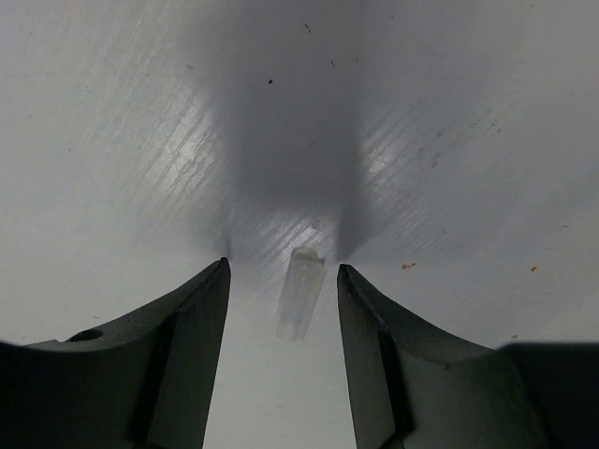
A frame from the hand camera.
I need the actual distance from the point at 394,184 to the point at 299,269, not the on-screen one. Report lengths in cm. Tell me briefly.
Straight line: 5.4 cm.
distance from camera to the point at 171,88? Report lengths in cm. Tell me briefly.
The depth is 12.0 cm.
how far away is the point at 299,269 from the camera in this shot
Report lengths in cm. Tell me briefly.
Depth: 16.0 cm.
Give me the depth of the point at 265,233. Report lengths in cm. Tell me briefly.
Maybe 15.0 cm.
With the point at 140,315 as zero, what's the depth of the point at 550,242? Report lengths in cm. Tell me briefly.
Something like 6.5 cm.
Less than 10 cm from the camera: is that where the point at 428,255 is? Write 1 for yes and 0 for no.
0
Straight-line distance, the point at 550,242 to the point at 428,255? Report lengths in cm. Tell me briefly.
Looks like 5.2 cm.
